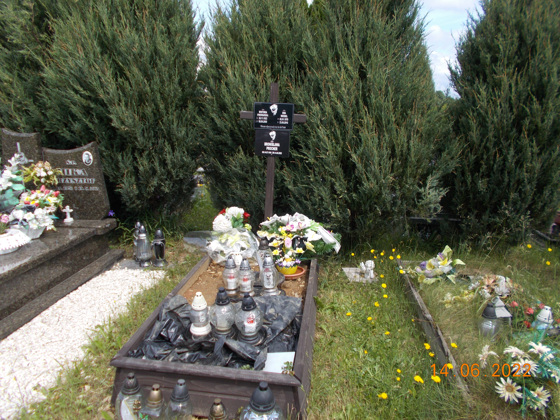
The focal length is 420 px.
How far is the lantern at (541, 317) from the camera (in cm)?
238.4
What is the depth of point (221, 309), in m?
2.272
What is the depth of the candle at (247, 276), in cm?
281.1
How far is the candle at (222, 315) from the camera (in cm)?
234.5
